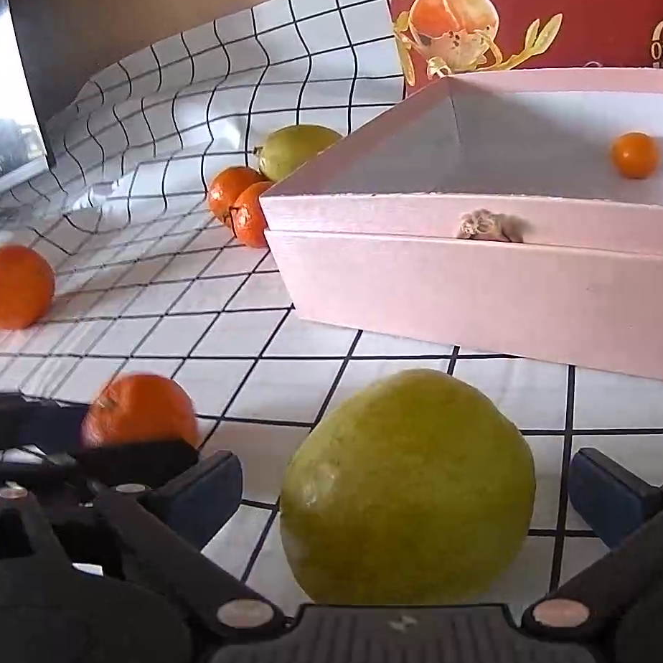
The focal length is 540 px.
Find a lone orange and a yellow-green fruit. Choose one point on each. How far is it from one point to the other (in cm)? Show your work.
Lone orange: pixel (12, 285), depth ≈ 34.2 cm
Yellow-green fruit: pixel (408, 495), depth ≈ 9.9 cm
Difference across the image ≈ 31.6 cm
Depth difference = 34.2 - 9.9 = 24.3 cm
Total distance = √(difference across the image² + depth difference²) = √(31.6² + 24.3²) = 39.9 cm
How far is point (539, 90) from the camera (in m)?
0.318
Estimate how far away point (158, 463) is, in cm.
16.0
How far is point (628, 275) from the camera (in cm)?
16.1
